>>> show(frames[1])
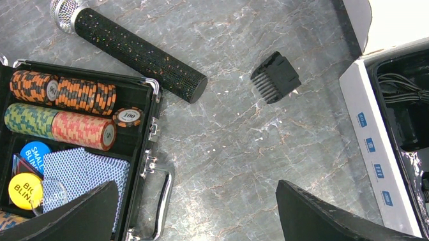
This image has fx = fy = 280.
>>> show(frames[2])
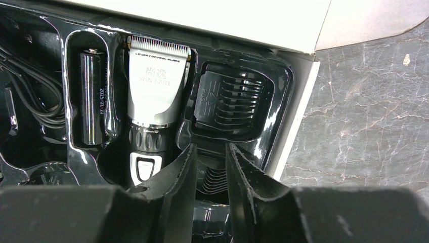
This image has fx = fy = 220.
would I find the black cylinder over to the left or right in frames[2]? left
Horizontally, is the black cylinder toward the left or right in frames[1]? left
